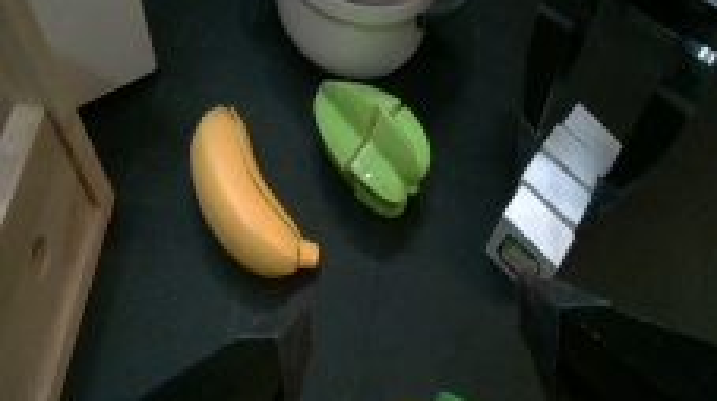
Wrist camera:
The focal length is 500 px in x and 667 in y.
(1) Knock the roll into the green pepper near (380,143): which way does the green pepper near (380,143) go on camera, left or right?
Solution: left
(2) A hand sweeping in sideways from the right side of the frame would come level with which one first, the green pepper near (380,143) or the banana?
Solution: the green pepper
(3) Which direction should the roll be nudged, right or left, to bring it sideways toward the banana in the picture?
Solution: left
